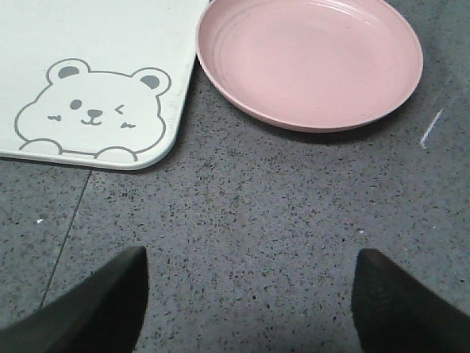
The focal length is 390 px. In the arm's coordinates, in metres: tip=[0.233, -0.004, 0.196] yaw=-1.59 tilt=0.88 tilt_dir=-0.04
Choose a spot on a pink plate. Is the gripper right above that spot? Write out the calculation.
Pink plate: at (306, 65)
Going straight down, the gripper lands at: (242, 337)
Error right in the image ≈ 0.052 m
Error up in the image ≈ 0.236 m
Image right, in the arm's axes = (cos(yaw), sin(yaw)) = (cos(-1.59), sin(-1.59)) = (-0.019, -1.000)
Image up, in the arm's axes = (-sin(yaw), cos(yaw)) = (1.000, -0.019)
Move = error right * image right + error up * image up = 0.052 * (-0.019, -1.000) + 0.236 * (1.000, -0.019) = (0.235, -0.056) m
Target = tip + move = (0.233, -0.004) + (0.235, -0.056) = (0.468, -0.060) m
Length of the move = sqrt(0.235^2 + (-0.056)^2) = 0.242 m
Lined up (within 0.02 m)? 0.242 >= 0.02, so no
